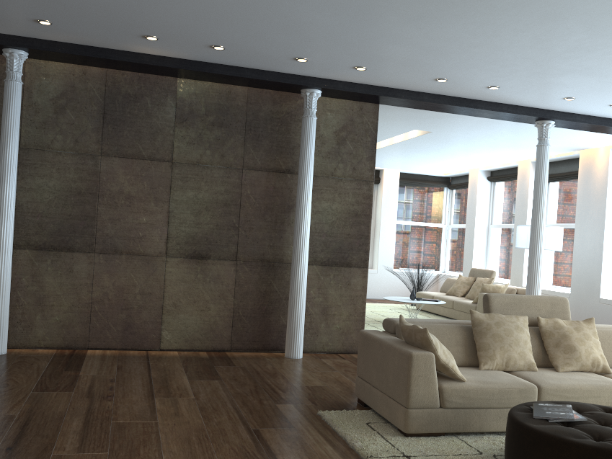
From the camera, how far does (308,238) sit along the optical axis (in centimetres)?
692

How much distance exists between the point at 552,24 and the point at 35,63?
4.84 m

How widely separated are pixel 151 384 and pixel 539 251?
4.82 m

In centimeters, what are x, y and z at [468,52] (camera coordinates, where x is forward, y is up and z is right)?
(556, 153, 141)

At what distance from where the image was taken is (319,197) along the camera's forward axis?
723 centimetres

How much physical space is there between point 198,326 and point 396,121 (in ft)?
13.2

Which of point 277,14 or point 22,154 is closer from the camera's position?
point 277,14

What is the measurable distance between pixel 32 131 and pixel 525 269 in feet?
29.1

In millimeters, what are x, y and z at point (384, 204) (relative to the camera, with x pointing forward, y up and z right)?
(14714, 579, 1811)

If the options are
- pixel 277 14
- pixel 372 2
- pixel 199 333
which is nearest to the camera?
pixel 372 2

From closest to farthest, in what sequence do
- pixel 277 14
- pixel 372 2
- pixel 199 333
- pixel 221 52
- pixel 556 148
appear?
1. pixel 372 2
2. pixel 277 14
3. pixel 221 52
4. pixel 199 333
5. pixel 556 148

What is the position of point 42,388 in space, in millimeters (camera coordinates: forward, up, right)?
(4965, -1232, -2042)

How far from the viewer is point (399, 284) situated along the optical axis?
14817mm

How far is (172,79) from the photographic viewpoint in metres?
6.79

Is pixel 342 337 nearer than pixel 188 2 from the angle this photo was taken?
No

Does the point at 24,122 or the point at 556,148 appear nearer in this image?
the point at 24,122

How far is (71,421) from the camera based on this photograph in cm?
416

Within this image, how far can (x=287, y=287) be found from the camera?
7132 mm

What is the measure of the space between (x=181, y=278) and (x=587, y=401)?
162 inches

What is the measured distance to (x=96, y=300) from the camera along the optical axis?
6599 millimetres

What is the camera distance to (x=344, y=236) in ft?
24.0

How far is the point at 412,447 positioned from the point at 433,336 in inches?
30.5

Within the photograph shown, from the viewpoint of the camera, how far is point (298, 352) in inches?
270
